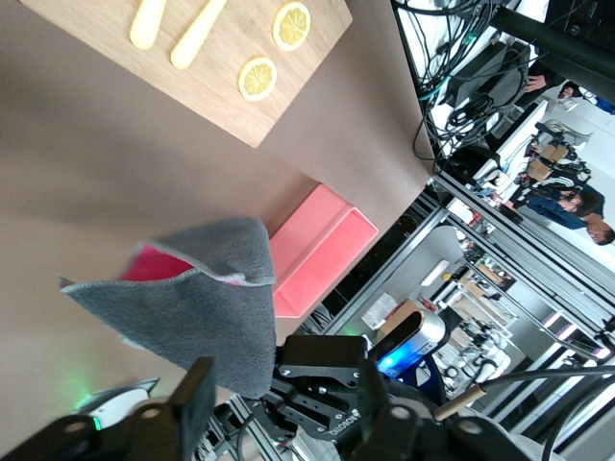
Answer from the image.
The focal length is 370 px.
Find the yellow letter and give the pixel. I can't find the yellow letter in this picture.
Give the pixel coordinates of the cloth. x=202, y=303
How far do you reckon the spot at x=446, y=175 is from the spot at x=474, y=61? As the crow flies, the spot at x=446, y=175 to the spot at x=474, y=61 is 51.5 cm.
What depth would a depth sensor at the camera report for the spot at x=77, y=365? The depth at the spot at x=77, y=365 is 68.9 cm.
